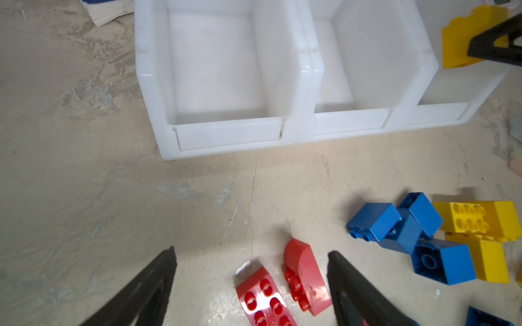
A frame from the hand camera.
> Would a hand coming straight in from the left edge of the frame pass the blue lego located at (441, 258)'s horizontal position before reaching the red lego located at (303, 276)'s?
No.
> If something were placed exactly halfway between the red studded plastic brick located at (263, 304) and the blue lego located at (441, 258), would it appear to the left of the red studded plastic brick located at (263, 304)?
No.
